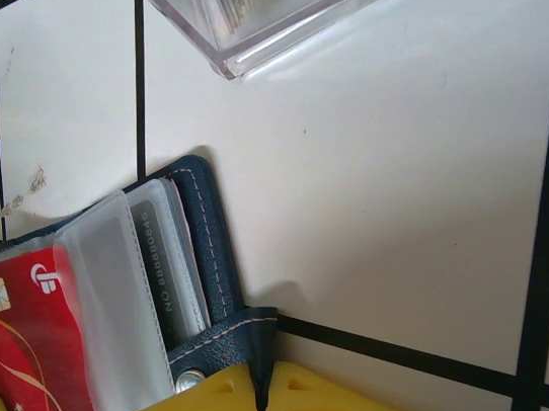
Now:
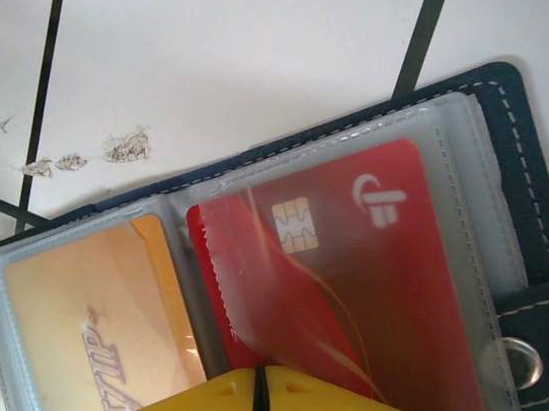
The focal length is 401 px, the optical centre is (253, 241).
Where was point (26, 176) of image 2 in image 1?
[2, 218]
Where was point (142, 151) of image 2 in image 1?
[43, 180]
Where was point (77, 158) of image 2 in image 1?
[19, 197]
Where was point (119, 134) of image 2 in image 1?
[32, 172]
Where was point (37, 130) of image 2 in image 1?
[1, 185]
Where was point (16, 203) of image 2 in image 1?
[1, 238]
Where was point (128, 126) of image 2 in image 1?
[34, 166]
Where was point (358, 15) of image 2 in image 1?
[109, 45]
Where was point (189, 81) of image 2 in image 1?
[52, 124]
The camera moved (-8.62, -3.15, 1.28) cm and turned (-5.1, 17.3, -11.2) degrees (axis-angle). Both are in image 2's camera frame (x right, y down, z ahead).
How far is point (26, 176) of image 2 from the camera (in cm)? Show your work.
Match in image 1: (2, 218)
Lens distortion: small
With the camera's turn undone = (2, 218) rotated by (5.1, -17.3, 11.2) degrees = (-203, 91)
Disparity in x = -203 − 26 = -229 px
Pixels from centre = -203 − 253 = -456 px
Depth = (focal length × move right − pixels from centre × move ahead) / disparity = (401 × (-8.62) − (-456) × 1.28) / (-229) = (-3456.62 − (-583.68)) / (-229) = -2872.94 / (-229) = 12.5 cm
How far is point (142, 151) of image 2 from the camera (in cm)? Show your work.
Match in image 1: (43, 180)
Lens distortion: small
With the camera's turn undone = (43, 180) rotated by (5.1, -17.3, 11.2) degrees = (-129, 58)
Disparity in x = -129 − 142 = -271 px
Pixels from centre = -129 − 253 = -382 px
Depth = (focal length × move right − pixels from centre × move ahead) / disparity = (401 × (-8.62) − (-382) × 1.28) / (-271) = (-3456.62 − (-488.96)) / (-271) = -2967.66 / (-271) = 11.0 cm
